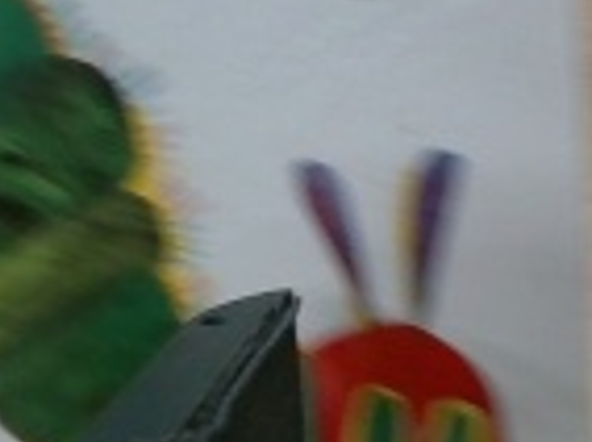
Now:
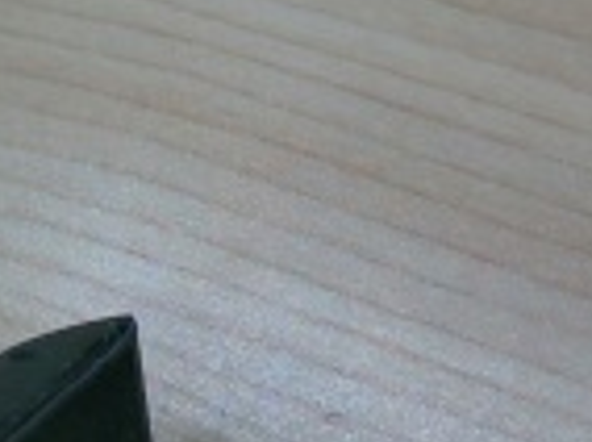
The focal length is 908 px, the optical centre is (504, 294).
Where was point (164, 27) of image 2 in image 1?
out of view
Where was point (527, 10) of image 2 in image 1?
out of view
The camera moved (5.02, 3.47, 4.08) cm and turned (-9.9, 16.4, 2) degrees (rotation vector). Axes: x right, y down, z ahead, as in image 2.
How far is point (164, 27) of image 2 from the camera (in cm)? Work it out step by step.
Match in image 1: out of view, so can't triangulate
Depth ≈ 12.7 cm
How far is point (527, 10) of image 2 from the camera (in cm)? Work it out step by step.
Match in image 1: out of view, so can't triangulate
Depth ≈ 12.8 cm
